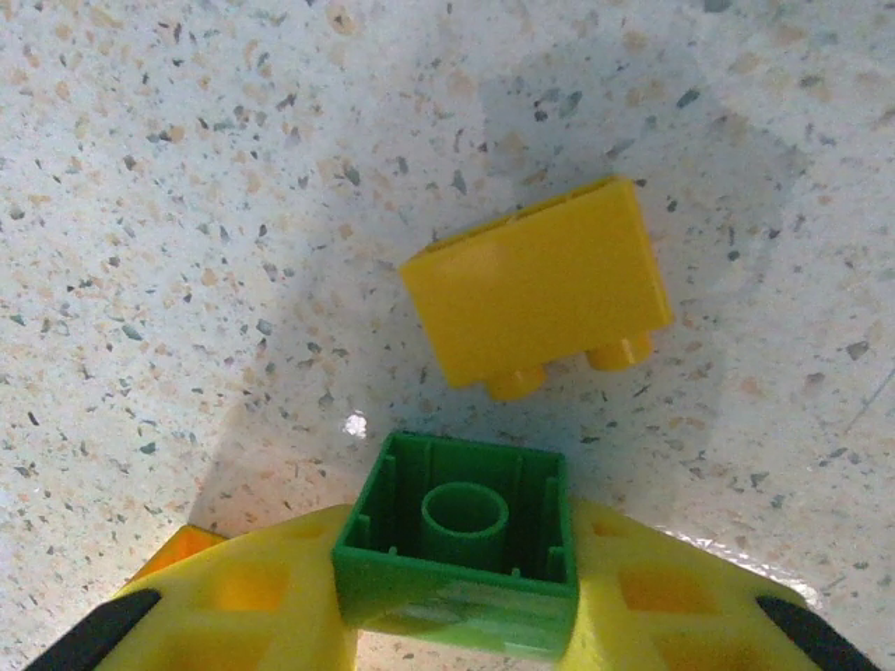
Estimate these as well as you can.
To fit around the green lego at pixel column 455, row 551, the fingers should spread 31 mm.
Along the camera's viewing axis, the green lego at pixel column 455, row 551 is 76 mm out.
